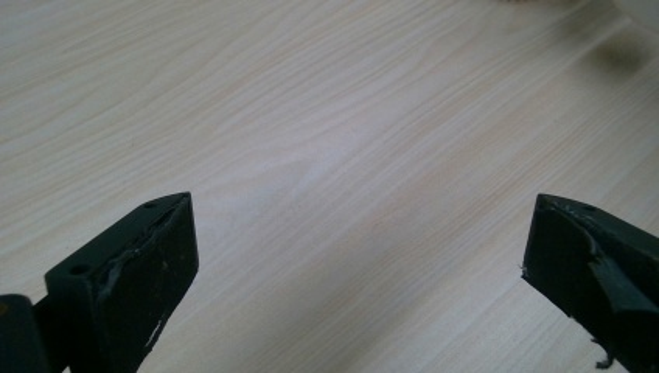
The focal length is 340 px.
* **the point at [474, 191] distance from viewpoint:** 0.214 metres.
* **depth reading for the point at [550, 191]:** 0.216 metres.
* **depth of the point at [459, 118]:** 0.237 metres.
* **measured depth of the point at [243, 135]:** 0.227 metres.
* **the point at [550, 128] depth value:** 0.236 metres.
